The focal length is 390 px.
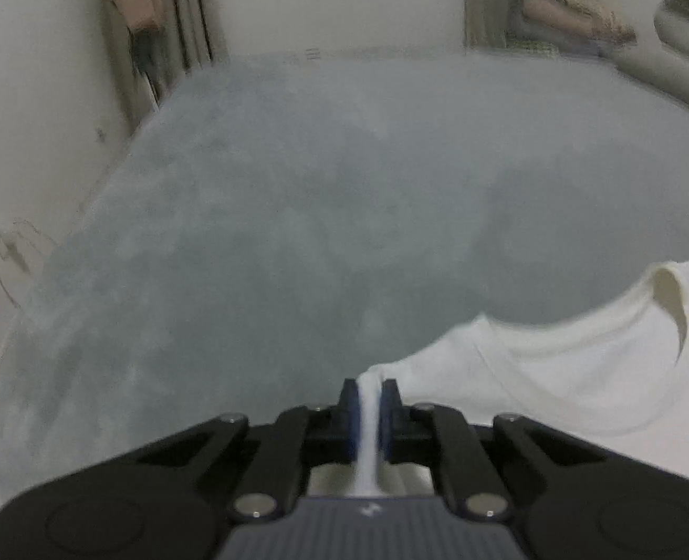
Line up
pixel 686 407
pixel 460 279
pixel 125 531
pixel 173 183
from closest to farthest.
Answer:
pixel 125 531, pixel 686 407, pixel 460 279, pixel 173 183

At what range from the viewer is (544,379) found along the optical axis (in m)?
0.155

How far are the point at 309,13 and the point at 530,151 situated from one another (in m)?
1.969

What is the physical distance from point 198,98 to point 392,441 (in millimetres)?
804

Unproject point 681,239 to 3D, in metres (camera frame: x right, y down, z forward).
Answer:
(0.294, -0.040, 0.247)

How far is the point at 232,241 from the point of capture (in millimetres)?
277

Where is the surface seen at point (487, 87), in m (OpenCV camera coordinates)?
(0.252, -0.352, 0.615)

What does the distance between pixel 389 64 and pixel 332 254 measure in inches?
28.35

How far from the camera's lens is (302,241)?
27.2 cm

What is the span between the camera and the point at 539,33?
1.627 meters

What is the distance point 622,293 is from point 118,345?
12.37 inches

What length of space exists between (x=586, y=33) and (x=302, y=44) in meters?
1.487

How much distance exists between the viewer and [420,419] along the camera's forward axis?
0.097 metres

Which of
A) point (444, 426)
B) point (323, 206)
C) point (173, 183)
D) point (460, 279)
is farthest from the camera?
point (173, 183)

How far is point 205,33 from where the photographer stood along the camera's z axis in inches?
64.63

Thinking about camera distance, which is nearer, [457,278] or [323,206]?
[457,278]

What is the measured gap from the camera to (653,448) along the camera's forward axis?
0.118m

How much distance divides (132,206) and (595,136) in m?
0.569

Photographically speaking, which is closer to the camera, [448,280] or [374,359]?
[374,359]

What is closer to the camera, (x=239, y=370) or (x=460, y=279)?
(x=239, y=370)

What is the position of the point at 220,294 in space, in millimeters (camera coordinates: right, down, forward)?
(-76, 9, 233)

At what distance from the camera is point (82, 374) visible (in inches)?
7.36

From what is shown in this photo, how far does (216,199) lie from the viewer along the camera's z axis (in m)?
0.333
